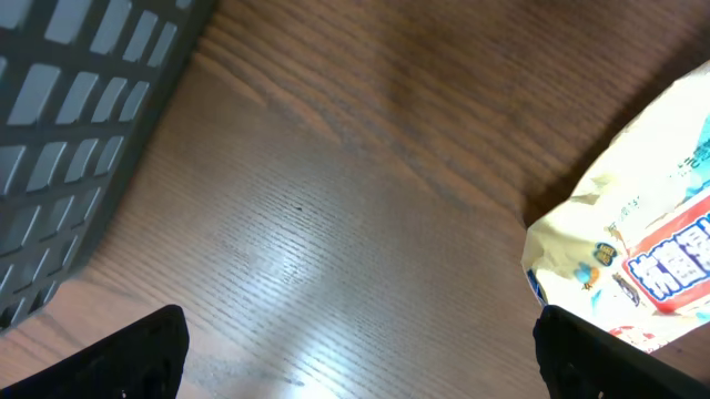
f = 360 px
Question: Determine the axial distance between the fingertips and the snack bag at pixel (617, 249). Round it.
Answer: 5 inches

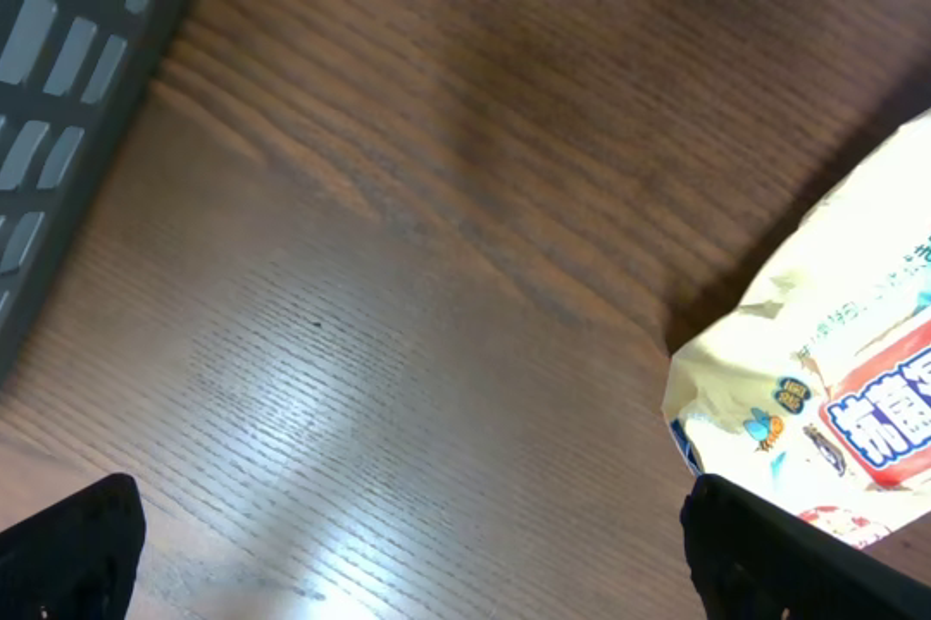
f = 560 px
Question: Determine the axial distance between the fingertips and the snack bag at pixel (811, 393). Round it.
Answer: 4 inches

